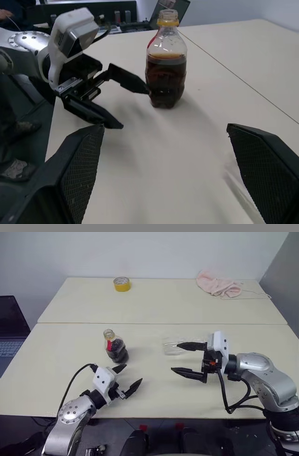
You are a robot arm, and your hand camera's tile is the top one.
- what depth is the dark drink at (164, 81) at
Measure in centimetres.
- ~29.9 centimetres.
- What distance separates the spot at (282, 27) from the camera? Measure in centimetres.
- ~67.2 centimetres.
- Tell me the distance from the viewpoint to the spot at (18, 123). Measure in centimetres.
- ~113.5 centimetres.
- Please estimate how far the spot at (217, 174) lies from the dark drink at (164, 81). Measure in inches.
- ~6.2 inches.
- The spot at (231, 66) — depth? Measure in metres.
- ~0.453 metres.
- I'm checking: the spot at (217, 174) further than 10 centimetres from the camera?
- Yes.
